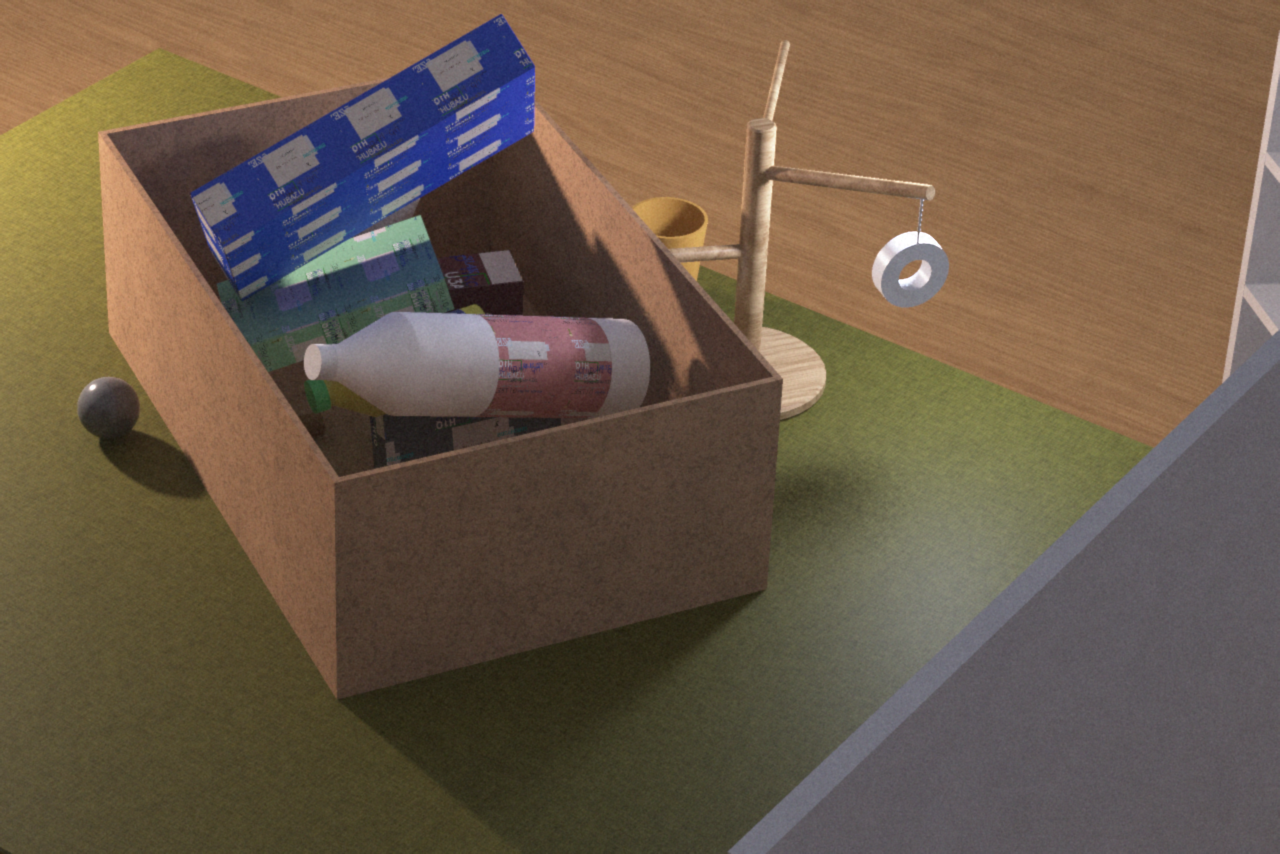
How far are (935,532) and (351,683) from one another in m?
0.566

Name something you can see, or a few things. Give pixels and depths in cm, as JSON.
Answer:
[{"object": "ball", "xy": [108, 407], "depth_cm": 313.1}]

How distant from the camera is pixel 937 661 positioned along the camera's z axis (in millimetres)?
2356

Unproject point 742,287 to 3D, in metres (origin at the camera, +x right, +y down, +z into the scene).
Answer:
(0.095, -0.129, 3.222)

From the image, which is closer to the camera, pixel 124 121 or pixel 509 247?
pixel 509 247

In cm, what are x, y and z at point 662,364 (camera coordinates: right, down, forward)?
(2.0, -5.6, 311.3)

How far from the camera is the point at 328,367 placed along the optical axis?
113.53 inches

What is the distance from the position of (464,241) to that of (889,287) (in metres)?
0.525

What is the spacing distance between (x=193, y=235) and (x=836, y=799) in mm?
1247

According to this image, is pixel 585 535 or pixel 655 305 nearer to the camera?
pixel 585 535

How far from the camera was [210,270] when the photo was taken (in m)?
3.319

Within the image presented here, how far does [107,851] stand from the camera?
8.881ft

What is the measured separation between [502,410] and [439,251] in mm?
488

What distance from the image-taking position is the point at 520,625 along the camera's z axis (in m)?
2.918

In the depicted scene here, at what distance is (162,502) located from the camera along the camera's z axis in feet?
10.140

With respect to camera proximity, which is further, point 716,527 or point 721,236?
point 721,236

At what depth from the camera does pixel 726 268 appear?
15.428 ft

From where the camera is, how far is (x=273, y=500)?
291.9cm
